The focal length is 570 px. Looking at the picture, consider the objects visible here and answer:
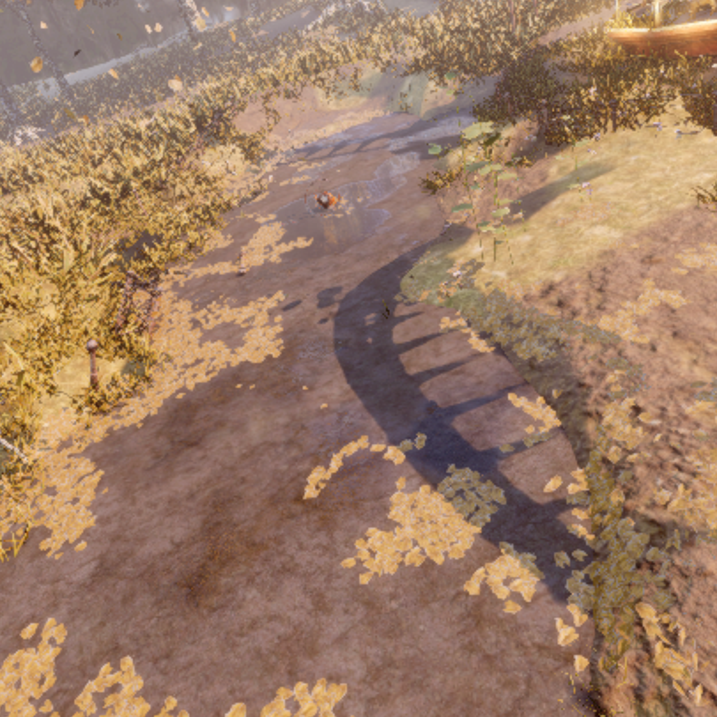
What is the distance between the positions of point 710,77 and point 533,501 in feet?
45.0

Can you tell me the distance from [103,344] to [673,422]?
33.0 ft

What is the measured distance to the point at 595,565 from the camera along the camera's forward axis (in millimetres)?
5347

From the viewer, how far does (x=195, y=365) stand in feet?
34.1

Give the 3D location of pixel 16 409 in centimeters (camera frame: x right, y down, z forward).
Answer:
(-556, 79, 928)

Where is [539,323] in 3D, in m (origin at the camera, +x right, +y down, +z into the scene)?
(2.55, -0.54, 8.04)

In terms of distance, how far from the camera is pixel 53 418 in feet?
32.0

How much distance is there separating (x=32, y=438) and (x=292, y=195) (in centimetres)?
1107

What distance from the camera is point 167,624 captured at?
6126 mm

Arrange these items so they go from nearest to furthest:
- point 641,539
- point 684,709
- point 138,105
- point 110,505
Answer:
point 684,709
point 641,539
point 110,505
point 138,105

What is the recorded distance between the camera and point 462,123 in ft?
63.6

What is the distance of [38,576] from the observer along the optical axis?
718cm

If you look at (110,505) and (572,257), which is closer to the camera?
(110,505)

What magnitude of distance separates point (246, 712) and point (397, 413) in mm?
3776

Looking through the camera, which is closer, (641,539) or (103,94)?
(641,539)

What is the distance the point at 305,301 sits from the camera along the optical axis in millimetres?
11278

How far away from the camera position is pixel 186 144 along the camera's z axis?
22606 millimetres

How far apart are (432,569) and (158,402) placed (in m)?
5.80

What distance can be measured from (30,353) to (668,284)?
36.9ft

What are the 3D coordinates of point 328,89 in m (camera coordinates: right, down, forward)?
(-1.51, -13.41, 26.86)

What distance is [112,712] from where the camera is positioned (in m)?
5.53

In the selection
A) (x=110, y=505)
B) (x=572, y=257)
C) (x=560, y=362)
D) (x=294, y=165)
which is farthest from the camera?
(x=294, y=165)

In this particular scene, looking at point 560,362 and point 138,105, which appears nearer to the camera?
point 560,362
